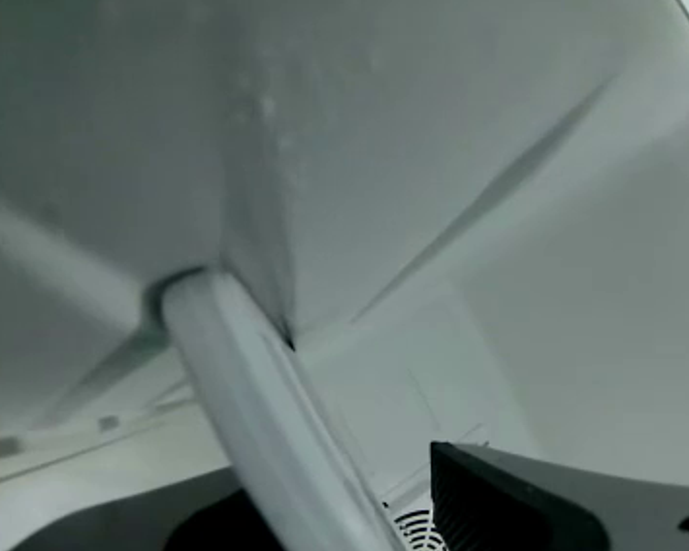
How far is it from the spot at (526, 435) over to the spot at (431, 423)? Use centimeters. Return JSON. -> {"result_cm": 8.8}
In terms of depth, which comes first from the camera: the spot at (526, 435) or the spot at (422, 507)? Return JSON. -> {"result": "spot at (422, 507)"}
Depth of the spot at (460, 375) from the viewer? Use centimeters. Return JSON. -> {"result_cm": 19.5}
